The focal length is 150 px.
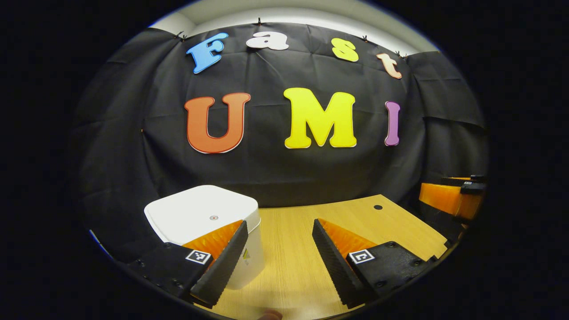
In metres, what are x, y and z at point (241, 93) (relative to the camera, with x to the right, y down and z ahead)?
(-0.168, -0.320, 0.480)

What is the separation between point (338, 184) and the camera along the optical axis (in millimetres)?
592

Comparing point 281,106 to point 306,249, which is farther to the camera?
point 281,106

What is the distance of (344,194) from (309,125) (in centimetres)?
40.5

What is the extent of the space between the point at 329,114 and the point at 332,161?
21.9cm

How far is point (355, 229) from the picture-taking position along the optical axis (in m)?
0.467

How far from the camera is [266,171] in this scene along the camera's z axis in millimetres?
542

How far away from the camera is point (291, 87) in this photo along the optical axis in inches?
19.23

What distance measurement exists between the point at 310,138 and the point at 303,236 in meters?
0.429

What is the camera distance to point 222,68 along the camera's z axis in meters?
0.454

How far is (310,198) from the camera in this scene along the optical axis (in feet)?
1.974

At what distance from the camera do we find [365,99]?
51.8 centimetres

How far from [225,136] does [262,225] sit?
1.438 ft

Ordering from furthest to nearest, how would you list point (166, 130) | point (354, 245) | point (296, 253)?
1. point (166, 130)
2. point (296, 253)
3. point (354, 245)

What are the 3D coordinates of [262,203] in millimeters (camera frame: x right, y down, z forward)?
(-91, 193, 587)

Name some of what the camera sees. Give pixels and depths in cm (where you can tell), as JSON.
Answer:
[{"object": "white garbage bin", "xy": [202, 216]}, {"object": "wooden desktop", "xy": [293, 248], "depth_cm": 41.0}]

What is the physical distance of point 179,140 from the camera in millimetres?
477

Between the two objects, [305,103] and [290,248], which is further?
[305,103]
